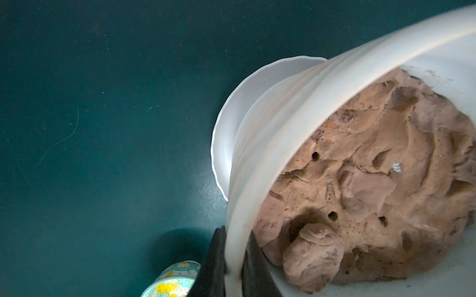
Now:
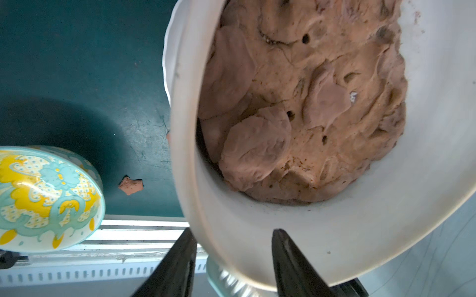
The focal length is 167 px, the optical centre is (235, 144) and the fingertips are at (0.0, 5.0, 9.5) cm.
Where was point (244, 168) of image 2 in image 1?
[309, 279]
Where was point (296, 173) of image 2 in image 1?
[370, 252]
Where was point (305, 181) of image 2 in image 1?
[386, 258]
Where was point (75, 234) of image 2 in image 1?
out of view
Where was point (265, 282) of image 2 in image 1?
out of view
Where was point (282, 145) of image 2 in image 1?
[335, 253]
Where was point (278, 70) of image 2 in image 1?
[303, 191]
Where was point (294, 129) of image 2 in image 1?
[342, 225]
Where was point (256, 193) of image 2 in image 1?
[336, 280]
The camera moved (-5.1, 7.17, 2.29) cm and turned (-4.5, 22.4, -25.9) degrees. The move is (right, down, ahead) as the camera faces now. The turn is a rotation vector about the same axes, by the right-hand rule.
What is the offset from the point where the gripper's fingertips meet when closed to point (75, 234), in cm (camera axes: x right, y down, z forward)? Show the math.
In image 1: out of view, so can't triangulate
Depth by eye: about 21.1 cm
Right of the camera: about -20.3 cm
Down from the camera: about 10.7 cm
Offset = (right, down, depth) - fingertips = (-20.3, 10.7, 21.1) - (0.0, 5.0, 9.5) = (-20.3, 5.7, 11.6) cm
Would the fingertips close on that exact spot? no
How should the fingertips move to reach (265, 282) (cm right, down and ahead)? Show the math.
In image 1: out of view, so can't triangulate
Depth by eye: about 9.6 cm
Right of the camera: about 1.7 cm
Down from the camera: about 7.5 cm
Offset = (right, down, depth) - fingertips = (1.7, 7.5, 9.6) - (0.0, 5.0, 9.5) = (1.7, 2.5, 0.1) cm
Would the fingertips close on that exact spot? no
